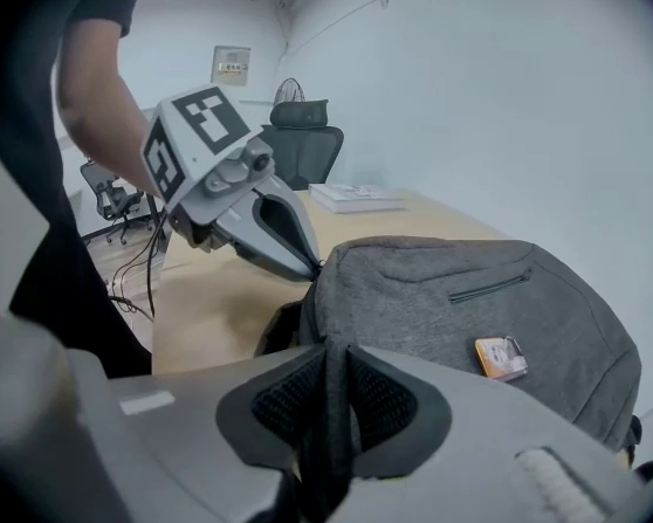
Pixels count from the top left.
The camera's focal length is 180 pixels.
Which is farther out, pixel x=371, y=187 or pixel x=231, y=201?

pixel x=371, y=187

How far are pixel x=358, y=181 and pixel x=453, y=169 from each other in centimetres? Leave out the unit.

67.6

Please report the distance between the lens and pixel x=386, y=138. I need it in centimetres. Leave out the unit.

88.2

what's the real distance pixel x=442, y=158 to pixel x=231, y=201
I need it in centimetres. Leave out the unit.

92.6

